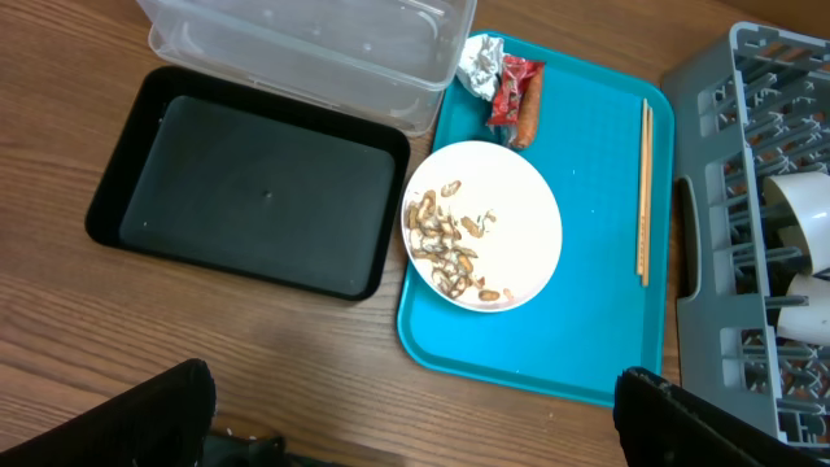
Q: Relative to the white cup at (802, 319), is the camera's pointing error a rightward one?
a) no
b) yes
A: a)
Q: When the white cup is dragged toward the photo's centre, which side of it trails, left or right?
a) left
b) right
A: b)
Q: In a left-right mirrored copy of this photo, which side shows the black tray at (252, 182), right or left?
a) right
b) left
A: a)
